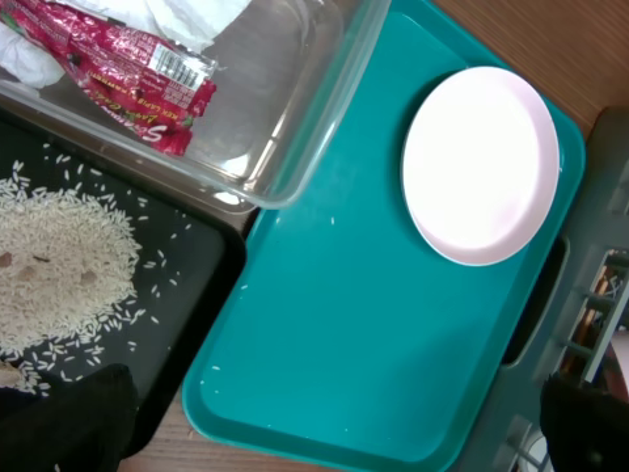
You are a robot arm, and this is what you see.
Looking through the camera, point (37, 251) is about 0.306 meters away.
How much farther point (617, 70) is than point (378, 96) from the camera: 0.095 meters.
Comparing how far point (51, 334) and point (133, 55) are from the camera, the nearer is point (133, 55).
